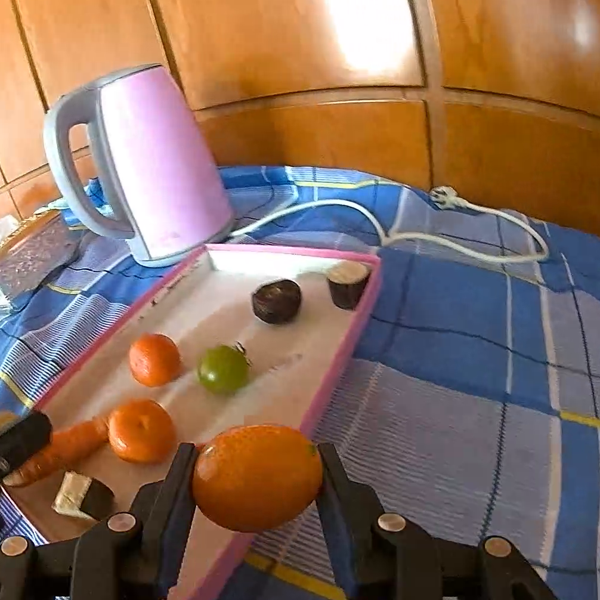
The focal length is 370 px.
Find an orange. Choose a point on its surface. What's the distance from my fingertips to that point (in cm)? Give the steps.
Where the fingertips would meet: at (258, 455), depth ≈ 12.9 cm
Orange: at (254, 475), depth ≈ 9.5 cm
Ahead = object depth − fingertip depth = 9.5 − 12.9 = -3.4 cm
Right of the fingertips ≈ -0.1 cm
Down from the fingertips ≈ -0.4 cm
Total distance = √(ahead² + right² + down²) = √((-3.4)² + (-0.1)² + (-0.4)²) = 3.4 cm
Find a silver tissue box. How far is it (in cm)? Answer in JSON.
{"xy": [9, 270], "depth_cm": 45.0}
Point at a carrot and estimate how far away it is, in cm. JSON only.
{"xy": [76, 442], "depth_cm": 22.0}
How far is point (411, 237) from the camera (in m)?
0.31
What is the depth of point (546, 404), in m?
0.19
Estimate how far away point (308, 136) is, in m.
0.46
